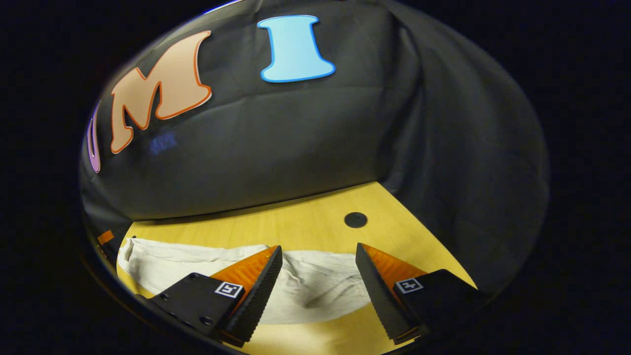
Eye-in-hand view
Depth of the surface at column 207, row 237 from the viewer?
Seen from the camera, the surface at column 207, row 237 lies at a depth of 308 millimetres.

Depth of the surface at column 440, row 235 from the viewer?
Seen from the camera, the surface at column 440, row 235 lies at a depth of 444 millimetres.

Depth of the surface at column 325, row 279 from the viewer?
Seen from the camera, the surface at column 325, row 279 lies at a depth of 215 millimetres.

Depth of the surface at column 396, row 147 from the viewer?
Seen from the camera, the surface at column 396, row 147 lies at a depth of 435 millimetres.

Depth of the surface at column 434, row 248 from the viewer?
Seen from the camera, the surface at column 434, row 248 lies at a depth of 227 millimetres.

